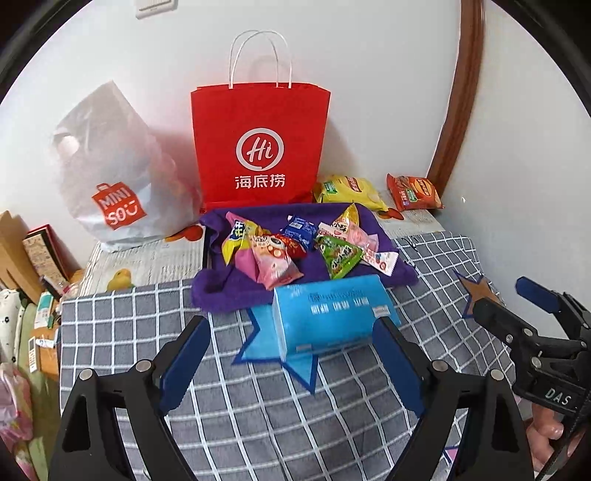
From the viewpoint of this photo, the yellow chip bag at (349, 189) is 51.1 centimeters away.
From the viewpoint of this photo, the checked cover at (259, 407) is 22.8 centimeters away.
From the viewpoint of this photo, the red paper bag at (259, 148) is 36.3 centimeters away.
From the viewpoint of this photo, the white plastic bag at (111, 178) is 26.2 centimeters away.
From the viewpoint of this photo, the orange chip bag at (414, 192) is 56.0 centimeters away.
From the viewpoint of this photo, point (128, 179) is 28.0 centimeters away.
